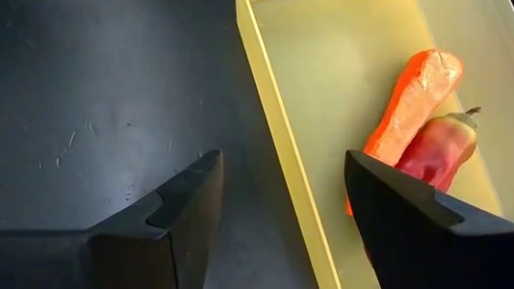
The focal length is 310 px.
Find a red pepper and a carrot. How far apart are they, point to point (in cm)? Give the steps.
Red pepper: pixel (437, 150), depth: about 22.0 cm
Carrot: pixel (408, 100), depth: about 22.8 cm
Offset in the image plane: about 4.0 cm
Depth offset = 22.8 - 22.0 = 0.8 cm
Total distance = sqrt(offset in the image plane^2 + depth offset^2) = sqrt(4.0^2 + 0.8^2) = 4.1 cm
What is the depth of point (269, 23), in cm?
25.3
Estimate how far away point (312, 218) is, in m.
0.173
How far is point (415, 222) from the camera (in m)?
0.068
